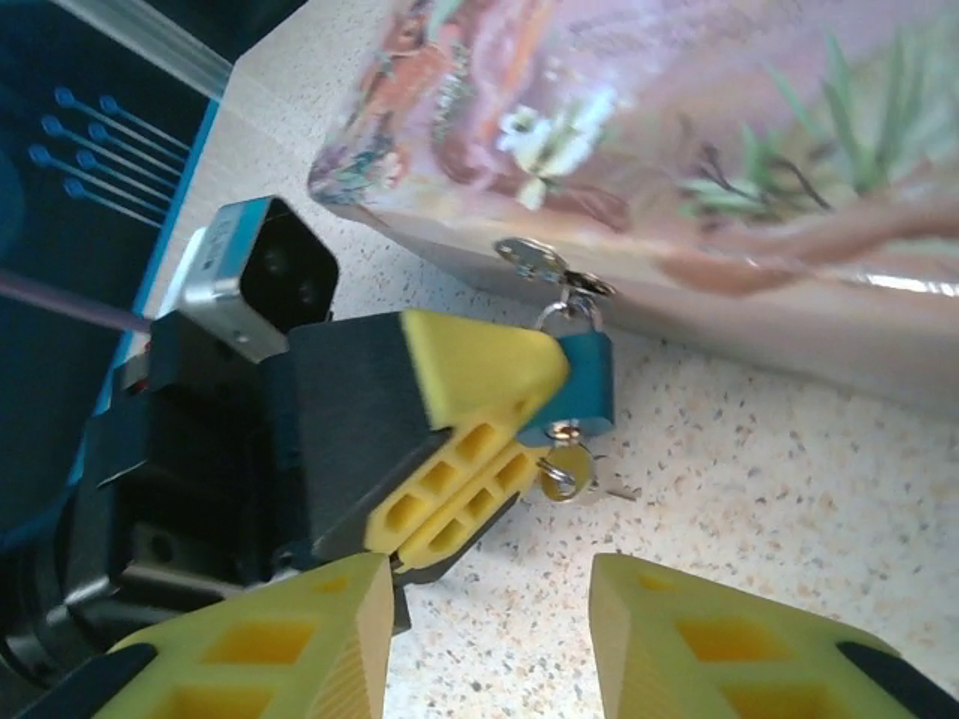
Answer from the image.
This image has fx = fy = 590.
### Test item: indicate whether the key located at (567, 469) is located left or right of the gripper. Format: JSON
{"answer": "right"}

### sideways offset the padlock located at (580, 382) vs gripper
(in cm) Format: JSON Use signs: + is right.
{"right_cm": 2.2}

